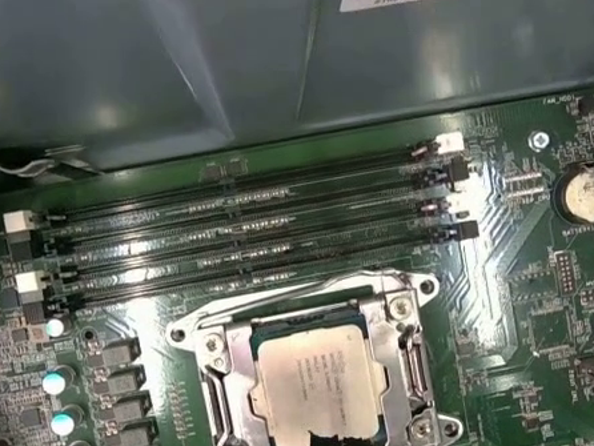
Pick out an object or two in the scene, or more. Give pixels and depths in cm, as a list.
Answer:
- green motherboard [549, 333]: 20.1 cm
- square metal-framed socket [318, 378]: 18.9 cm

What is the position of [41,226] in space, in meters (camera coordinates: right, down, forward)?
(-0.087, 0.001, 0.182)

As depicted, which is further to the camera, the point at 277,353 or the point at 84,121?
the point at 277,353

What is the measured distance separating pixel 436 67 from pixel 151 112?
77 mm

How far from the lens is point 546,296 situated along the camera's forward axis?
201 millimetres

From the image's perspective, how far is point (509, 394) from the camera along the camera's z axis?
20.0 cm

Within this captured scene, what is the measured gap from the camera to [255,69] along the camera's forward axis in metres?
0.117

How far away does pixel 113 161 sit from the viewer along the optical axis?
7.64 inches

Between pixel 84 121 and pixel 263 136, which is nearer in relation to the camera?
pixel 84 121

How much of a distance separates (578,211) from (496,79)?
0.064 m

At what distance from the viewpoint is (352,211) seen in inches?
7.74

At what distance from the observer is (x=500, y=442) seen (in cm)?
19.9

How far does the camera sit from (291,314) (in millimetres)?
191

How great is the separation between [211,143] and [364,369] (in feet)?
0.324

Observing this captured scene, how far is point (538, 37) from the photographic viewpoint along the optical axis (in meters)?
0.134

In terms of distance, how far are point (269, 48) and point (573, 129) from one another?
0.148 metres

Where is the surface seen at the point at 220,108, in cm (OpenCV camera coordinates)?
(-2.1, -3.1, 14.6)
